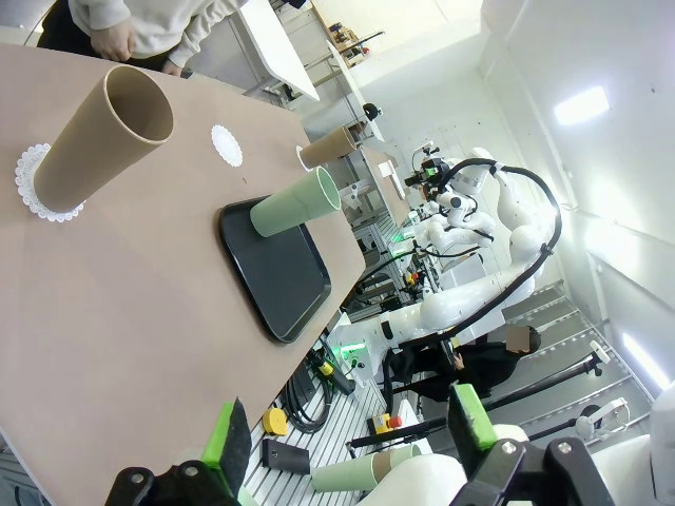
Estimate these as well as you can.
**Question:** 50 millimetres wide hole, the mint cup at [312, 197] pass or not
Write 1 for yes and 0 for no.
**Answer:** 0

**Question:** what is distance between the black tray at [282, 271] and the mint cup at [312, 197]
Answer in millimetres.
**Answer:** 174 millimetres

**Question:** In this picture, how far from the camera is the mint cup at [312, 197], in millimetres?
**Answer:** 646 millimetres

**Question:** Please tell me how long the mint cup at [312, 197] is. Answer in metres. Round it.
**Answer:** 0.17 metres

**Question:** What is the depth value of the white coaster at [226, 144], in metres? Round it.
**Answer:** 0.73 metres

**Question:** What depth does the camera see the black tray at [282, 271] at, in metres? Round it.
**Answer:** 0.74 metres

